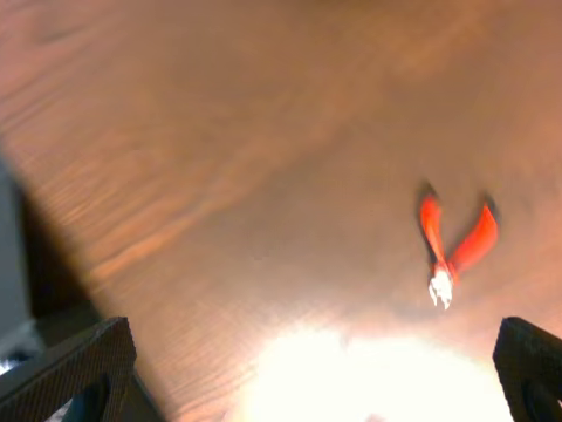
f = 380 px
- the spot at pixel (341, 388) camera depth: 393mm.
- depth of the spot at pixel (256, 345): 404mm.
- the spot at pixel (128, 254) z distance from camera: 420mm.
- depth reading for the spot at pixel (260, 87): 390mm.
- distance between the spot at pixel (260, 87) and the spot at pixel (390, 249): 211mm.
